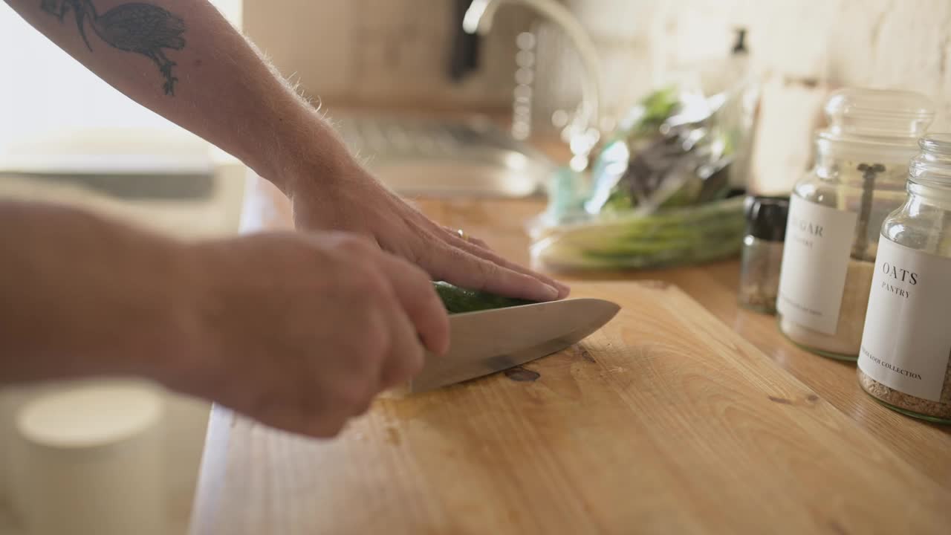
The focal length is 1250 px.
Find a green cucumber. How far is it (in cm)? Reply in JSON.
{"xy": [472, 299], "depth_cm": 88.2}
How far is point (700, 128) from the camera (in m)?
1.240
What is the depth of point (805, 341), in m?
0.947
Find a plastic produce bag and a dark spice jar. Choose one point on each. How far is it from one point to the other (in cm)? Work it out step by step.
Plastic produce bag: at (654, 186), depth ≈ 120.8 cm
Dark spice jar: at (763, 253), depth ≈ 102.0 cm
Difference in the image plane ≈ 9.1 cm
Depth difference = 120.8 − 102.0 = 18.8 cm
Straight-line distance = √(difference in the image plane² + depth difference²) = √(9.1² + 18.8²) = 20.9 cm
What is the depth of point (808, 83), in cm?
121.8
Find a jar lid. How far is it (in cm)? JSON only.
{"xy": [879, 114], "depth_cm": 91.1}
